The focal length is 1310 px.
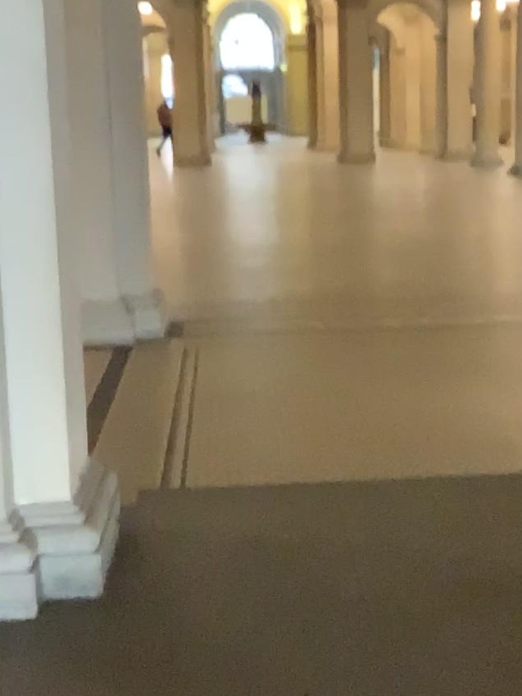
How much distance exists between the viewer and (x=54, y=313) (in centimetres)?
432

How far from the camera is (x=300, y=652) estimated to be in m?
3.72

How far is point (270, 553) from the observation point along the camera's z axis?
4515 mm

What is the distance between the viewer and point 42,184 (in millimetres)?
4179

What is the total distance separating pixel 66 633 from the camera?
391cm

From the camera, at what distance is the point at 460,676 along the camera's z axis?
11.6 ft

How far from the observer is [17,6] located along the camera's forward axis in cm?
396
